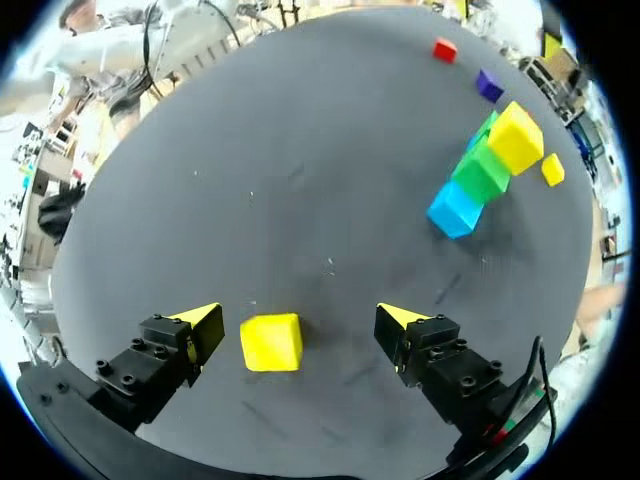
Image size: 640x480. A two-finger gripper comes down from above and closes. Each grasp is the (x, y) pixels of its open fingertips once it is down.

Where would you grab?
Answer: [[235, 356], [329, 310]]

